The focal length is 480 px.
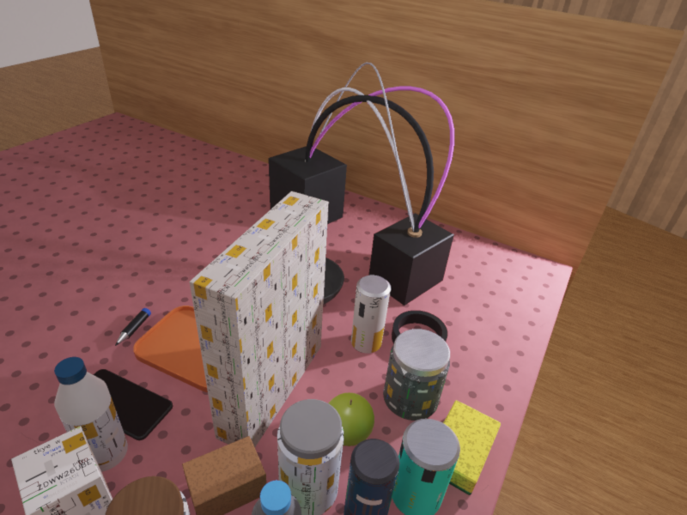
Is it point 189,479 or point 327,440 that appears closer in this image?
point 327,440

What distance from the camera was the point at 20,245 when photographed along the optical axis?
0.99 metres

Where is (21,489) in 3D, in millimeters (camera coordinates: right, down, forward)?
(-321, 231, 482)

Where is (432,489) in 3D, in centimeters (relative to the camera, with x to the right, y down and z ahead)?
(10.2, 26.7, 55.7)

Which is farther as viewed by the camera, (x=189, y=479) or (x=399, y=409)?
(x=399, y=409)

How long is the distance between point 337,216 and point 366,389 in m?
0.49

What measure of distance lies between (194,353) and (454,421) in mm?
421

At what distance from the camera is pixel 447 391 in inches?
30.09

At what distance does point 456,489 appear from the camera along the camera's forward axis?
63.8 cm

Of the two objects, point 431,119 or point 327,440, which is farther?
point 431,119

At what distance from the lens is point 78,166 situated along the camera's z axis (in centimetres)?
127.1

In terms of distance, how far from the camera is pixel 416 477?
1.802 ft

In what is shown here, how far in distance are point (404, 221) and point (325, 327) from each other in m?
0.26

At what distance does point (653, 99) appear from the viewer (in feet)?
2.71

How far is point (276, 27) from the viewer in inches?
44.32

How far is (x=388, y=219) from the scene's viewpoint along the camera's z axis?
116.1 centimetres

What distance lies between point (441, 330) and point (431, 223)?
217 mm
